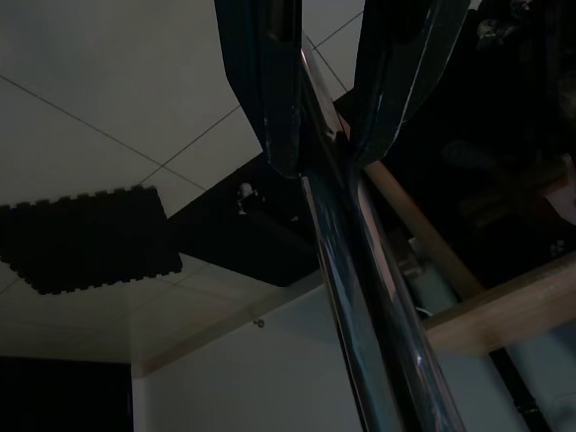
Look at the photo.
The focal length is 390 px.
Query: Checking: how far is point (78, 185) from my camera right now?
Result: 1006 millimetres.
Query: What's the depth of point (138, 157) in this frame?
Result: 983 millimetres.
Query: How far from the camera would you say point (353, 167) is?
Result: 98 millimetres.
Query: distance camera point (333, 245)
Result: 91 millimetres.
Query: I want to know how far point (62, 113) is from the camera.
Result: 841 millimetres.
Query: What's the camera's distance to point (151, 171)?
Result: 1031 millimetres.
Query: In this image, is point (555, 289) over 400 millimetres away from the camera? (yes/no)
Result: Yes.
